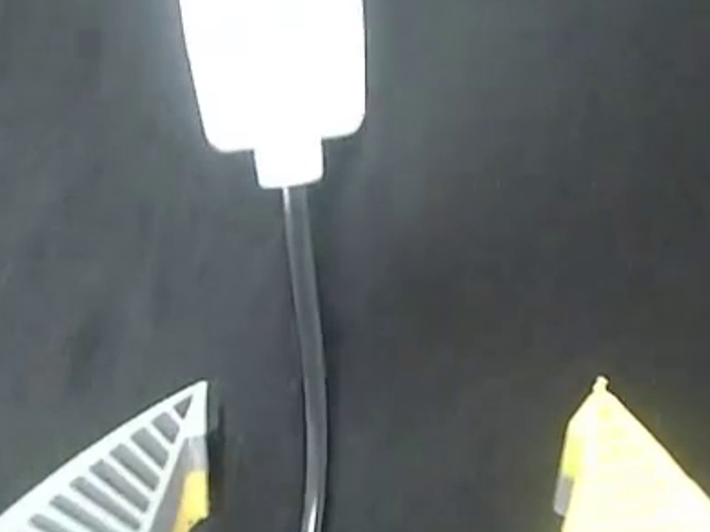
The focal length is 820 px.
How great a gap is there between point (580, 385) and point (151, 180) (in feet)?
0.315

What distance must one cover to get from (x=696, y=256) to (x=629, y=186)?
21 millimetres

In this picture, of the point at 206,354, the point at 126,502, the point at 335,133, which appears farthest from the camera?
the point at 206,354

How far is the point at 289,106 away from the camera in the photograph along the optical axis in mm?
136

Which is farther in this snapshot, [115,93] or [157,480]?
[115,93]

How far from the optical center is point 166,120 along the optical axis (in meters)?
0.150

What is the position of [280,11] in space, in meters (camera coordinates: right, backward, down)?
(-0.012, -0.134, -0.041)

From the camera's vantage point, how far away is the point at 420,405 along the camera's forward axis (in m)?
0.171

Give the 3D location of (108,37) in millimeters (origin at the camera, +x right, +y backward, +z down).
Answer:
(-44, -145, -41)

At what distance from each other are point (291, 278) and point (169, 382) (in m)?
0.032

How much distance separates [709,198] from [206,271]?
0.099 meters

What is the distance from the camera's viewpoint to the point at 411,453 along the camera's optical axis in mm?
174

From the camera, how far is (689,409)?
181mm

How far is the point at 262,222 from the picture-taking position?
0.157 meters

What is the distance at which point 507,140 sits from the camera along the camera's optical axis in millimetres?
161

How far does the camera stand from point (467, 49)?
15.6 centimetres

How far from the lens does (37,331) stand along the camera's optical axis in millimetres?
155

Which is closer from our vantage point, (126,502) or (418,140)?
(126,502)

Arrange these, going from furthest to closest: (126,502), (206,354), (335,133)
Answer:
(206,354) → (335,133) → (126,502)

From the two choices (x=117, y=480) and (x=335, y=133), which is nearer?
(x=117, y=480)

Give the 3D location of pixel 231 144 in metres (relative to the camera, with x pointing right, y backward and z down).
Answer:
(-0.020, -0.136, -0.020)

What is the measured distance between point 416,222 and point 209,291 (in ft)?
0.139

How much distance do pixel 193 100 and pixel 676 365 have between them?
0.364ft
